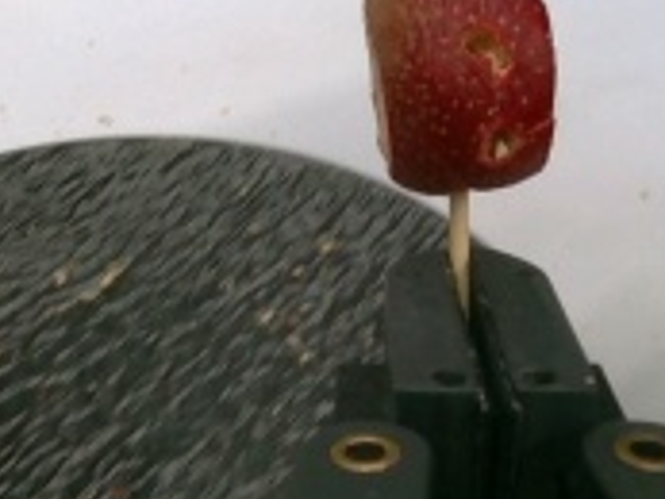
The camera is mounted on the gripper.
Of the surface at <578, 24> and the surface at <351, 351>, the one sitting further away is the surface at <578, 24>.
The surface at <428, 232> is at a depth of 241 millimeters.
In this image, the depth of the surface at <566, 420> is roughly 71 millimeters.
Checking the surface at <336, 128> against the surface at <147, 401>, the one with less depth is the surface at <147, 401>.
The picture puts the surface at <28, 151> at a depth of 242 millimeters.
